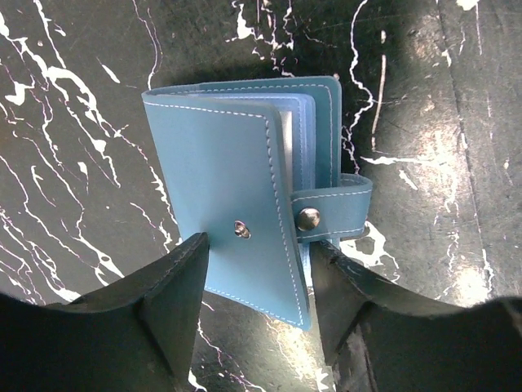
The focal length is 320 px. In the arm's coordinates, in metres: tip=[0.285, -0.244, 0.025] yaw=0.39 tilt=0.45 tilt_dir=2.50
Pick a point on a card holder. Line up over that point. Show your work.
Card holder: pixel (245, 188)
Going straight down, the gripper lands at: (258, 240)
Error right in the picture ≈ 0.002 m
Error up in the picture ≈ 0.038 m
Picture right, in the arm's axes = (cos(yaw), sin(yaw)) = (cos(0.39), sin(0.39)) = (0.925, 0.380)
Picture up, in the arm's axes = (-sin(yaw), cos(yaw)) = (-0.380, 0.925)
Move = error right * picture right + error up * picture up = 0.002 * (0.925, 0.380) + 0.038 * (-0.380, 0.925) = (-0.013, 0.036) m
Goal = tip + move = (0.285, -0.244) + (-0.013, 0.036) = (0.272, -0.208) m
Distance to move = sqrt((-0.013)^2 + 0.036^2) = 0.038 m
Lined up to begin with (within 0.02 m)? 0.038 >= 0.02, so no
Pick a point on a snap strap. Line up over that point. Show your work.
Snap strap: pixel (330, 214)
Going straight down, the gripper lands at: (258, 240)
Error right in the picture ≈ 0.031 m
Error up in the picture ≈ 0.026 m
Picture right, in the arm's axes = (cos(yaw), sin(yaw)) = (cos(0.39), sin(0.39)) = (0.925, 0.380)
Picture up, in the arm's axes = (-sin(yaw), cos(yaw)) = (-0.380, 0.925)
Move = error right * picture right + error up * picture up = 0.031 * (0.925, 0.380) + 0.026 * (-0.380, 0.925) = (0.019, 0.036) m
Goal = tip + move = (0.285, -0.244) + (0.019, 0.036) = (0.304, -0.208) m
Distance to move = sqrt(0.019^2 + 0.036^2) = 0.041 m
Lined up to begin with (within 0.02 m)? 0.041 >= 0.02, so no
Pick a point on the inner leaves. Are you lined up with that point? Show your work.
Inner leaves: pixel (303, 139)
Going straight down, the gripper lands at: (258, 240)
Error right in the picture ≈ 0.019 m
Error up in the picture ≈ 0.051 m
Picture right, in the arm's axes = (cos(yaw), sin(yaw)) = (cos(0.39), sin(0.39)) = (0.925, 0.380)
Picture up, in the arm's axes = (-sin(yaw), cos(yaw)) = (-0.380, 0.925)
Move = error right * picture right + error up * picture up = 0.019 * (0.925, 0.380) + 0.051 * (-0.380, 0.925) = (-0.002, 0.054) m
Goal = tip + move = (0.285, -0.244) + (-0.002, 0.054) = (0.283, -0.190) m
Distance to move = sqrt((-0.002)^2 + 0.054^2) = 0.054 m
Lined up (within 0.02 m)? 0.054 >= 0.02, so no
